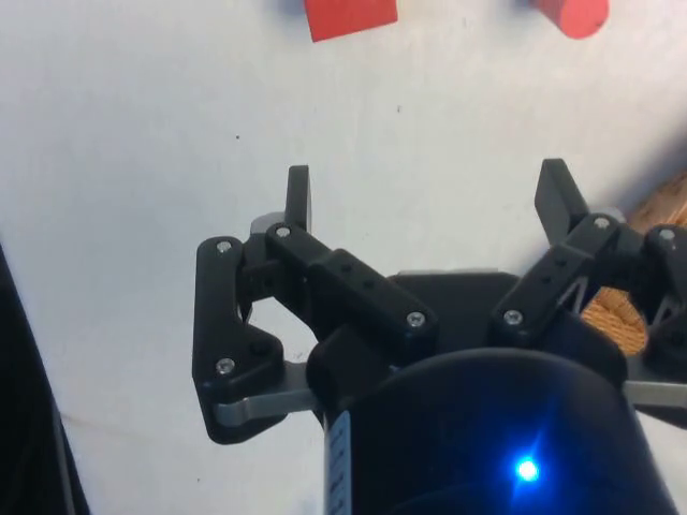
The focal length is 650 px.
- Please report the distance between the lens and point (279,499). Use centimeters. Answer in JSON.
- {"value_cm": 73.6}
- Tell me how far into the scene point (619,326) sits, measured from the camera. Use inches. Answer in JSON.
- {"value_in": 22.9}
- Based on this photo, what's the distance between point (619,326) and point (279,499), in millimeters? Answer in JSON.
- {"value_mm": 409}
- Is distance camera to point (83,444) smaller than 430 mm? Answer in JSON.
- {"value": false}
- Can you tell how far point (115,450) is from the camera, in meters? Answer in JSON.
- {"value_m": 0.655}
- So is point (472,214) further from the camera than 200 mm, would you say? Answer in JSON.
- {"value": true}
